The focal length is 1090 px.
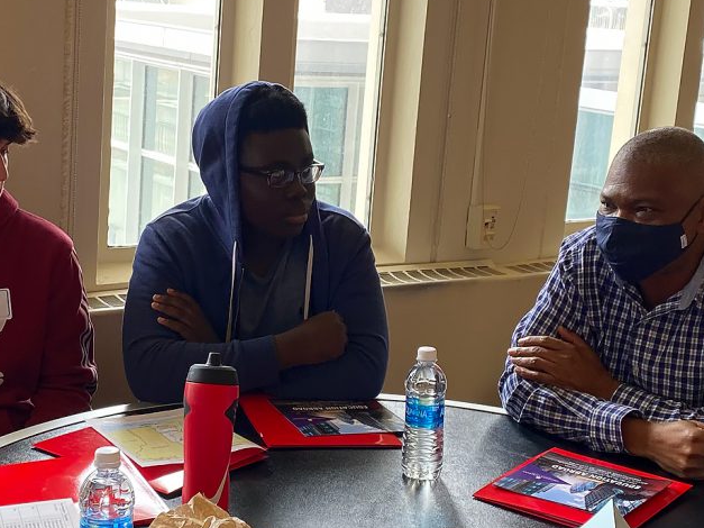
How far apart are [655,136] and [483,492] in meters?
0.89

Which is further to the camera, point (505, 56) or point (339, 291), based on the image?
point (505, 56)

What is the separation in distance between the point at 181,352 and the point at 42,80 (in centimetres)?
82

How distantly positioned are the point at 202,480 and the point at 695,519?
74cm

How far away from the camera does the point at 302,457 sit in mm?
1749

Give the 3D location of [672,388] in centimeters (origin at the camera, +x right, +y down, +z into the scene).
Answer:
(61, 24, 211)

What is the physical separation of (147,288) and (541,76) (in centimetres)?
167

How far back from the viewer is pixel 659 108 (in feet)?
12.5

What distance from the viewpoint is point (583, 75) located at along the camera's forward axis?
3.58 metres

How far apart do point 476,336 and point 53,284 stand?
4.81 feet

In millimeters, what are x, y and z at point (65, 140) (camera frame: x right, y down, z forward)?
(-676, -290, 2568)

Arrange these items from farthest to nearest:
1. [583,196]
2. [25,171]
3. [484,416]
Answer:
[583,196] > [25,171] > [484,416]

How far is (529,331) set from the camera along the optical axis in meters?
2.23

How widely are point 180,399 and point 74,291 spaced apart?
0.39 m

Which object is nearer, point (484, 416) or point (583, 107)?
point (484, 416)

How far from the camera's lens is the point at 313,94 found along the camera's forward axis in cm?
315

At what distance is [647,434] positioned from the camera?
1.86 m

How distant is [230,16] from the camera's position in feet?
9.51

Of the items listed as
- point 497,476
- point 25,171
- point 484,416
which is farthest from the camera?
point 25,171

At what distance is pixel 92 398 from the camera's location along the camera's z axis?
2674mm

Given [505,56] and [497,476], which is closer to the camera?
[497,476]

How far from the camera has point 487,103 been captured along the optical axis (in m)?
3.27

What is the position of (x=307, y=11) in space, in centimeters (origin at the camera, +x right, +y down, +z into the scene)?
(-13, -71, 306)
